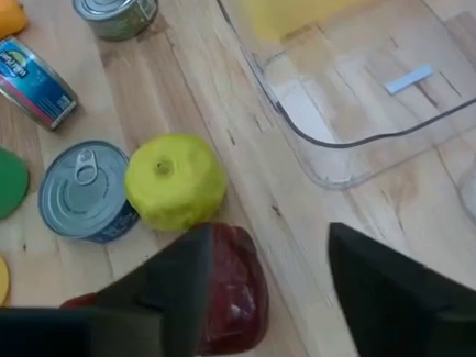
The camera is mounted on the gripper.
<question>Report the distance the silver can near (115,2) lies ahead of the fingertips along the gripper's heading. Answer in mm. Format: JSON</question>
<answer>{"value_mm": 310}</answer>
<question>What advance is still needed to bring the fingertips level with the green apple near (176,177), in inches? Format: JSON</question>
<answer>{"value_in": 5.4}</answer>
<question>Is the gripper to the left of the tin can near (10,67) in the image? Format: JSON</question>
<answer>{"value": false}</answer>
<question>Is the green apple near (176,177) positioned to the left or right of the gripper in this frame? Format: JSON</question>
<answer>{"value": "left"}</answer>
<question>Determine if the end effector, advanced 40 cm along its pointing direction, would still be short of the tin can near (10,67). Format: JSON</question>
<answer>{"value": false}</answer>
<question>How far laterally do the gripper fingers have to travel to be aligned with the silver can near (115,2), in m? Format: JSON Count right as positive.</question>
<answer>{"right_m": -0.136}</answer>
